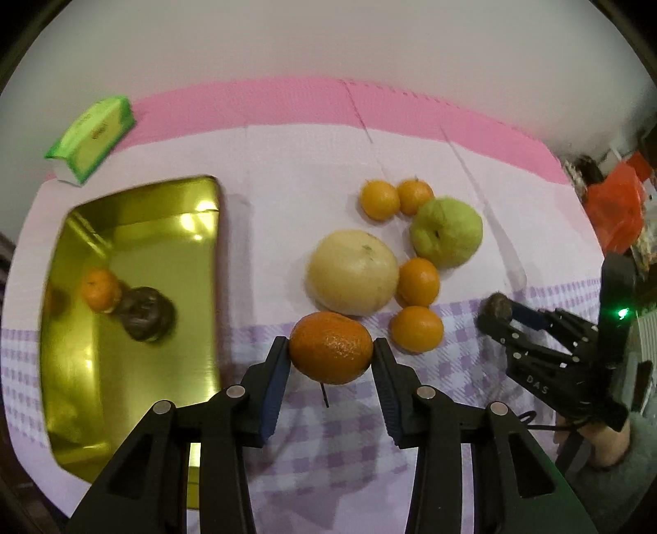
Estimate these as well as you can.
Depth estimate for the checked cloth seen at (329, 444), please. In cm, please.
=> 15.3 centimeters
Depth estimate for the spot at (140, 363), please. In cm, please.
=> 14.8 centimeters
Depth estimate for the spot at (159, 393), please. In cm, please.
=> 14.3 centimeters
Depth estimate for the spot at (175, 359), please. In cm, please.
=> 15.6 centimeters
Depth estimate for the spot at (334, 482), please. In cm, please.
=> 14.0 centimeters
